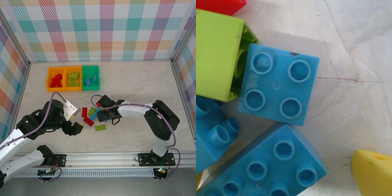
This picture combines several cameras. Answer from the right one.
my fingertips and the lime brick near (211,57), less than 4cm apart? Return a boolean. false
